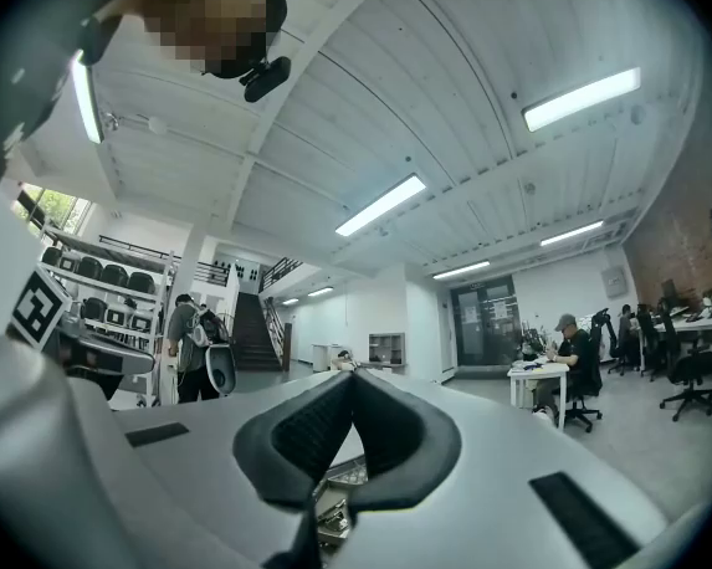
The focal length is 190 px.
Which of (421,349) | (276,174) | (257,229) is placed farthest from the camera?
(421,349)

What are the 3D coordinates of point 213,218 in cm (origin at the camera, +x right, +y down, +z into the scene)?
(-221.9, -101.1, 238.6)

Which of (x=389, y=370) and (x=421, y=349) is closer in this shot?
(x=389, y=370)

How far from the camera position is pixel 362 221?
80.77 inches

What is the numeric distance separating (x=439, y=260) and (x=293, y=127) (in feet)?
12.338

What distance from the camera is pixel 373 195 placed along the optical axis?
218.9cm

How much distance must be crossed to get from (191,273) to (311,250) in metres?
2.063

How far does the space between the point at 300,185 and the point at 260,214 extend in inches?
35.50

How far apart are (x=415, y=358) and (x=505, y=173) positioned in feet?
10.807

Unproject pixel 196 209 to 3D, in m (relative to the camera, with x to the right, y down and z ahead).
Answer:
(-2.403, -1.109, 2.191)

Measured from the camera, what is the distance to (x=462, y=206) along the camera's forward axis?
2.305 metres

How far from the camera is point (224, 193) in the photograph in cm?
198.8

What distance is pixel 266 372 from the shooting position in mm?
4078

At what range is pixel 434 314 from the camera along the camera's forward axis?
4.271 m

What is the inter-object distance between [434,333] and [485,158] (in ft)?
11.795

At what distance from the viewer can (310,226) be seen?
2843 millimetres

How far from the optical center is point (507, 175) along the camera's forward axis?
1.524 metres

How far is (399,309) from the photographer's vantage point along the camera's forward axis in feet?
12.286

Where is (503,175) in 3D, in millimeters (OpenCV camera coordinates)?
(1627, -1171, 1552)

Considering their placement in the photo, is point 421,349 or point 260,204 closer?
point 260,204

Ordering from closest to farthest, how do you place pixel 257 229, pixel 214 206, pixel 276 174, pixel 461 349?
1. pixel 276 174
2. pixel 214 206
3. pixel 257 229
4. pixel 461 349

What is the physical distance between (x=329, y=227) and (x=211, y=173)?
5.937ft

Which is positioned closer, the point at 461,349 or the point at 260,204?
the point at 260,204
